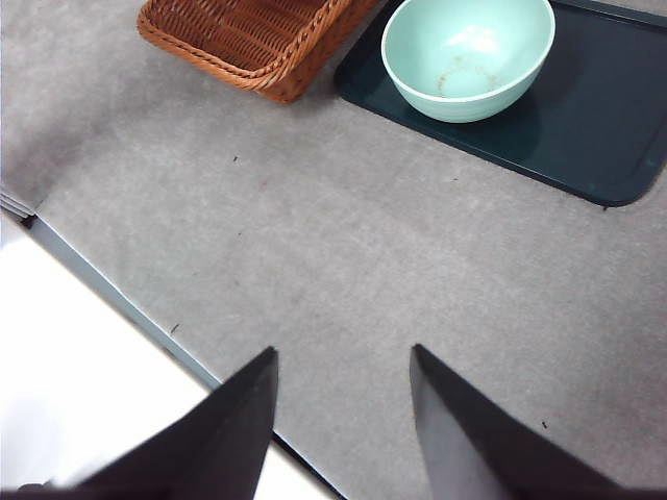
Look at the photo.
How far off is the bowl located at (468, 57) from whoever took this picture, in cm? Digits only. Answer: 39.0
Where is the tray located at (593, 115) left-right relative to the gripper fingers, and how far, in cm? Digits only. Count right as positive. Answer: 18.5
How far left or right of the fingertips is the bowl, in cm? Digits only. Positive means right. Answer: 10.4
